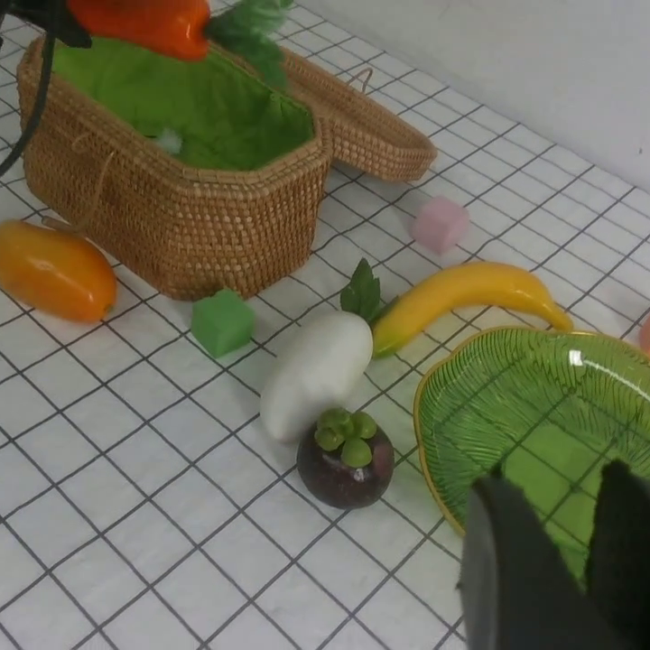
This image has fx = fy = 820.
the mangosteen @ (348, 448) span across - 6 cm.
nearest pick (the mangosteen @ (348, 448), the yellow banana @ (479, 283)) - The mangosteen.
